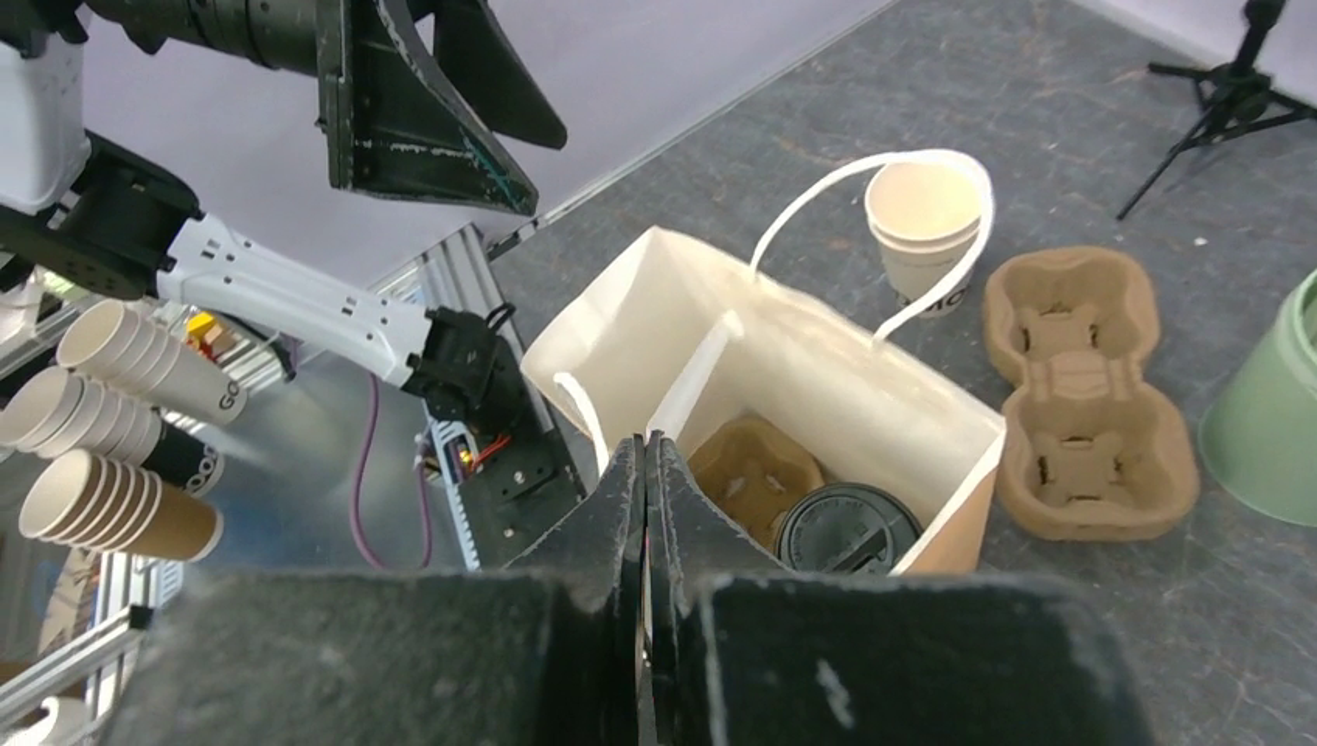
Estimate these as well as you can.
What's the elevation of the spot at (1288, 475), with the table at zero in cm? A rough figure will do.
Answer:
It's 6 cm up.
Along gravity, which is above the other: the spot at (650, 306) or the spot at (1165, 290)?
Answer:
The spot at (650, 306) is higher.
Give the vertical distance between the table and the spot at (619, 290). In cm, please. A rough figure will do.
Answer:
Its height is 25 cm.
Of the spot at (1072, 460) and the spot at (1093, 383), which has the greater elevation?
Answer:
The spot at (1093, 383) is higher.
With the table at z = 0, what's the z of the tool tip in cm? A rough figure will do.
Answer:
The drop is 41 cm.
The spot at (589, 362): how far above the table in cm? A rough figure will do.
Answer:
It's 23 cm up.
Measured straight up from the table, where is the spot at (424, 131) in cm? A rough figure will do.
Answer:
Its height is 39 cm.
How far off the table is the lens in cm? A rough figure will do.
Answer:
The camera is at 54 cm.
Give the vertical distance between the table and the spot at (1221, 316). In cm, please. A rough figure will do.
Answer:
It's 0 cm up.
